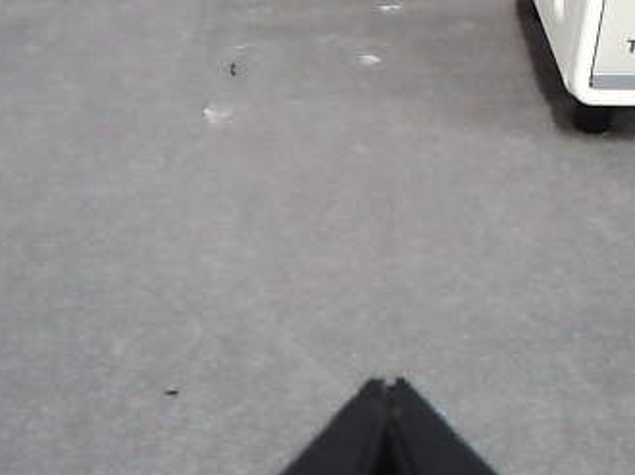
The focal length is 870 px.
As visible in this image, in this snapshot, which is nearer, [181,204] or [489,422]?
[489,422]

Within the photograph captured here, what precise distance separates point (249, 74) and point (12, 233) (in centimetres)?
16.7

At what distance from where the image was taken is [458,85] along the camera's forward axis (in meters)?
0.457

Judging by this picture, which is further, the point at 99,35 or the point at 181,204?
the point at 99,35

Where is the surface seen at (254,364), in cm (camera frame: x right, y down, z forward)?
(-2.0, 4.2, 29.0)

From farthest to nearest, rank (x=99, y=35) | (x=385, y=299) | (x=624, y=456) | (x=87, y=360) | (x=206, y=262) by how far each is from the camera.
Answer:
(x=99, y=35) > (x=206, y=262) > (x=385, y=299) > (x=87, y=360) > (x=624, y=456)

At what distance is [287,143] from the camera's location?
409 millimetres

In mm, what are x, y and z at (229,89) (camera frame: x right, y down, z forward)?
(-45, -77, 456)

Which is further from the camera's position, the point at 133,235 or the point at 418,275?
the point at 133,235

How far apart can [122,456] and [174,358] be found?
4.2 cm

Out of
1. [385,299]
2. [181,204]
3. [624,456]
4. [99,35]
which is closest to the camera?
[624,456]

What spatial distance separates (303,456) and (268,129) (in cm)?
32.7

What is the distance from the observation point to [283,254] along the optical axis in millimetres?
338

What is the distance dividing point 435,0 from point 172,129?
221 millimetres

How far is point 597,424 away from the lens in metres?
0.264

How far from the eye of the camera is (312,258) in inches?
13.21

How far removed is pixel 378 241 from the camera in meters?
0.344

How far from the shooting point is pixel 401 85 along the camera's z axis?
458mm

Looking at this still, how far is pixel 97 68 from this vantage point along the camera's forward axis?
477 mm

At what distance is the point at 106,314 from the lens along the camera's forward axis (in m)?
0.313

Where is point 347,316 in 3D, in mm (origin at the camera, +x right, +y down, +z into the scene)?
(11, 28, 308)

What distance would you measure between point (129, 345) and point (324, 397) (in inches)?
2.76

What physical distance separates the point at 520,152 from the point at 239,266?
149mm
